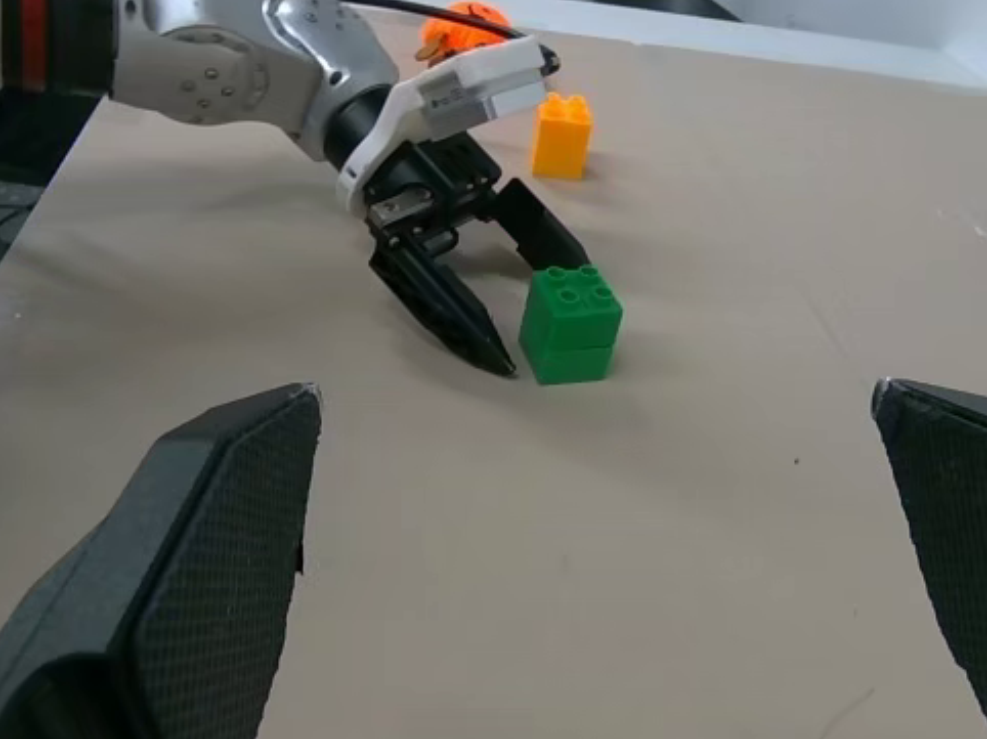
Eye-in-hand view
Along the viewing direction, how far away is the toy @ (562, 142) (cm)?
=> It's 47.0 cm away.
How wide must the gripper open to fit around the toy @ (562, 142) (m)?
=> That'd be about 0.030 m.
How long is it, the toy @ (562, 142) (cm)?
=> Maybe 4.7 cm.
